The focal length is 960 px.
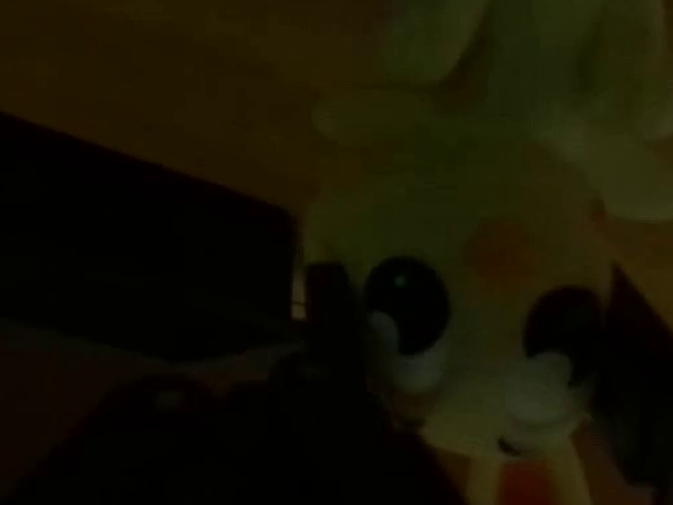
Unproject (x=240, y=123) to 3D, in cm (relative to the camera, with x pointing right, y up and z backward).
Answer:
(-3.2, 4.3, -31.8)

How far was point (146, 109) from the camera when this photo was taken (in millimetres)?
323

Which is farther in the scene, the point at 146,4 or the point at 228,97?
the point at 228,97

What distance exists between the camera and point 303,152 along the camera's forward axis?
334mm

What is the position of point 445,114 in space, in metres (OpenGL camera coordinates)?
(0.019, 0.025, -0.172)

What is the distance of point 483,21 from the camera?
0.564 ft

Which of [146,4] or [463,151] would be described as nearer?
[463,151]

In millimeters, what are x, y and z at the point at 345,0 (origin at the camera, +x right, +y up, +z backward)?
(2, 60, -228)

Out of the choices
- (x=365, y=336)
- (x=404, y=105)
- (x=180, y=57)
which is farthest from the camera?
(x=180, y=57)

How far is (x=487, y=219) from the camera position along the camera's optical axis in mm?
150

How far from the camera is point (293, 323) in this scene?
0.37 metres

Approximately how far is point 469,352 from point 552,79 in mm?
54

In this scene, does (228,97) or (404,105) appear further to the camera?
(228,97)

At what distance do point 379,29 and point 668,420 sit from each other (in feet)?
0.45

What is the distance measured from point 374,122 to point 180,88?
0.14 m

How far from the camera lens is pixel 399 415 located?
150mm

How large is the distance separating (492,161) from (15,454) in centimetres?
34.4

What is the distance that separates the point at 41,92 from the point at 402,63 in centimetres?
18.9

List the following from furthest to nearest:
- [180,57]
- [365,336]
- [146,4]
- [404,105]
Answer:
[180,57] → [146,4] → [404,105] → [365,336]

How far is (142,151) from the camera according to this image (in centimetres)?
36.5

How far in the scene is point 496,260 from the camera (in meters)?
0.15

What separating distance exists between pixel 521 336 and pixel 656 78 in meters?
0.06

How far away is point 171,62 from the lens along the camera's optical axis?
281 millimetres
